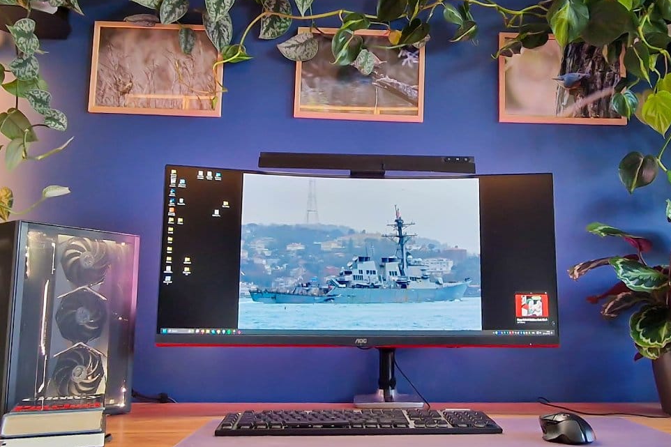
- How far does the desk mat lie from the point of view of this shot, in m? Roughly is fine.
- Approximately 1.2 metres.
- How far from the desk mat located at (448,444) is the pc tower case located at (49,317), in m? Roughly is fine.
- Approximately 0.7 metres.
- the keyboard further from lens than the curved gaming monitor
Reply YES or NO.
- NO.
